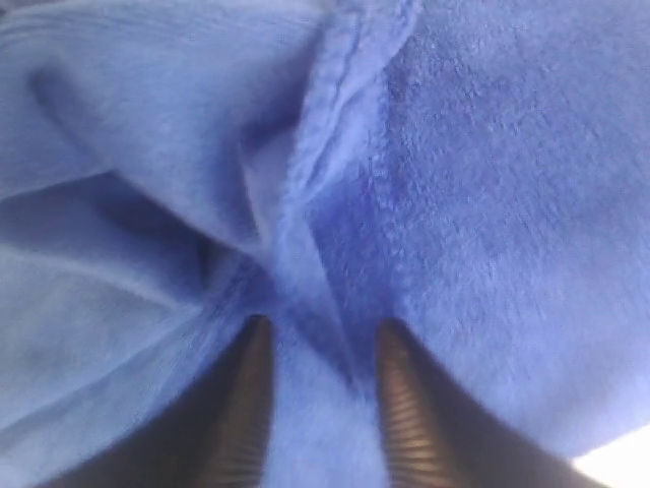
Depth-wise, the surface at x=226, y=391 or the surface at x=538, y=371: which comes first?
the surface at x=226, y=391
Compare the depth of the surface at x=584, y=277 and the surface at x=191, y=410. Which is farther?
the surface at x=584, y=277
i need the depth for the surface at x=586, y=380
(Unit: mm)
115 mm
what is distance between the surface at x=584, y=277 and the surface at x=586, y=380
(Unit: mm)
24 mm
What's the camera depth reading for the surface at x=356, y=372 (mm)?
120 mm
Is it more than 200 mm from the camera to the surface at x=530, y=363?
no
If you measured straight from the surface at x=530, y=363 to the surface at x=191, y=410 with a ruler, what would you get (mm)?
79 mm
